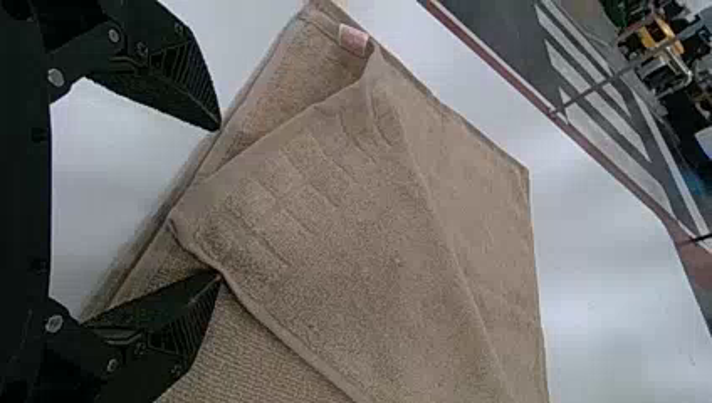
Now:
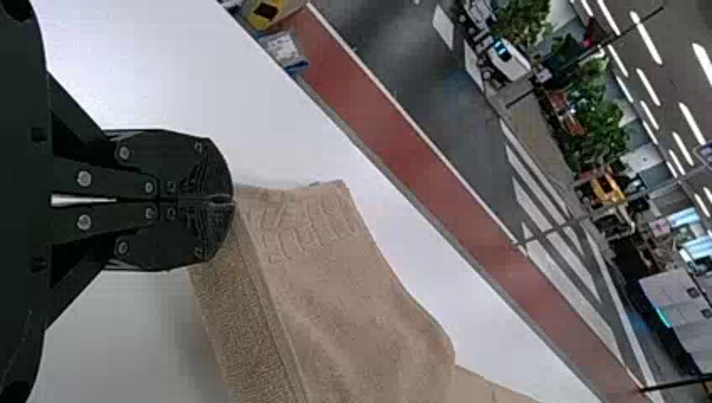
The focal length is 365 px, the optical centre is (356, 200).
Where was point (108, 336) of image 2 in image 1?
[93, 85]
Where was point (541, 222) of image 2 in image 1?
[579, 83]
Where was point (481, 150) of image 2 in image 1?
[507, 15]
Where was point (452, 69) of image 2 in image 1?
out of view
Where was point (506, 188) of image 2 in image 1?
[540, 55]
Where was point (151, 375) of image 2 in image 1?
[154, 126]
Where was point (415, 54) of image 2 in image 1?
out of view
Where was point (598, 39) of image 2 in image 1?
out of view
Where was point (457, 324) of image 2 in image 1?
[497, 128]
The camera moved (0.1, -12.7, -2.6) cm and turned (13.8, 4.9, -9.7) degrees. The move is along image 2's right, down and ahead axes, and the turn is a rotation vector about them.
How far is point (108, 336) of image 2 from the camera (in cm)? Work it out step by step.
In image 1: (93, 85)
Lens distortion: small
With the camera's turn undone = (93, 85) rotated by (-13.8, -4.9, 9.7) degrees = (77, 127)
Shift in y = 127 - 336 = -209 px
Pixels from centre = 127 - 200 = -73 px
Depth = (focal length * move down - pixels from centre * move ahead) / shift = (365 * (-12.7) - (-73) * (-2.6)) / (-209) = (-4635.5 - 189.8) / (-209) = -4825.3 / (-209) = 23.1 cm
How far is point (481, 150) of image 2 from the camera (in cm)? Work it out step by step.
In image 1: (507, 15)
Lens distortion: small
With the camera's turn undone = (507, 15) rotated by (-13.8, -4.9, 9.7) degrees = (480, 141)
Shift in y = 141 - 150 = -9 px, too small to triangulate
Depth ≈ 439.9 cm
